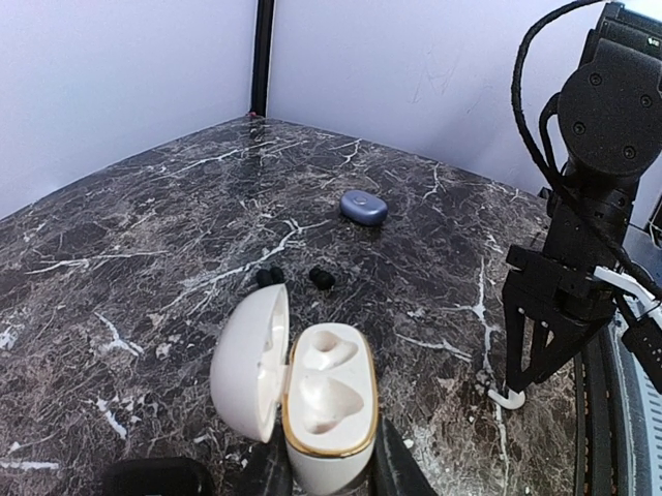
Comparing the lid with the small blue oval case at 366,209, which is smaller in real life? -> lid
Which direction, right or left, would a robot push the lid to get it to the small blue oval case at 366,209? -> right
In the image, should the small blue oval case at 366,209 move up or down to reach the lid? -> down
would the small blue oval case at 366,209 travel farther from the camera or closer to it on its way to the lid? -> closer
